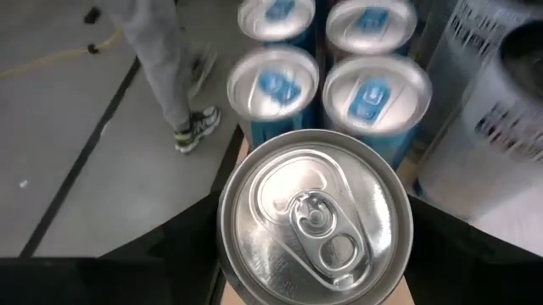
Query: Please determine how far apart the can at x=316, y=215 and the point at x=196, y=242 are. Measure in inches. Tell me briefly.
Result: 1.4 inches
Query: Is the can at x=316, y=215 farther from the camera than the point at x=93, y=230, or is it the other way around? Answer in a sentence.
Result: I think the point at x=93, y=230.
Query: Compute the norm of the vector from the point at x=93, y=230 to the point at x=136, y=73. Measure in inches. Tell me briefly.
Result: Around 39.7 inches, point to point.
Query: What distance is there between the point at x=278, y=226 and the point at x=461, y=206 (inches)? Tell me briefly.
Result: Roughly 5.8 inches.
Query: Which is at a greater distance from the camera, the point at x=53, y=30 or the point at x=461, y=206? Answer in a sentence.
Result: The point at x=53, y=30 is further away.
Query: depth of the point at x=221, y=166
Measure in inches. Answer in a sentence.
Result: It's 52.3 inches away.
